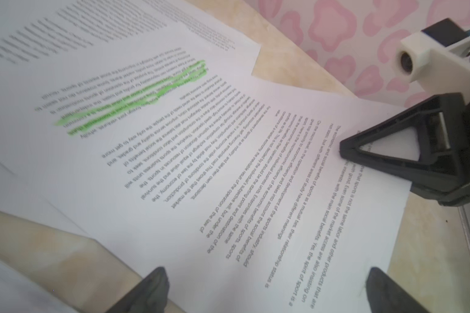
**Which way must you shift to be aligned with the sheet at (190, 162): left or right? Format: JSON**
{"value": "left"}

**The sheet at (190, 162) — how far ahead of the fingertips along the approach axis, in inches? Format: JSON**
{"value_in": 3.5}

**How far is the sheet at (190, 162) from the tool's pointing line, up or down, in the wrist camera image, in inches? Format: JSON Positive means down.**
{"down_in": -0.5}

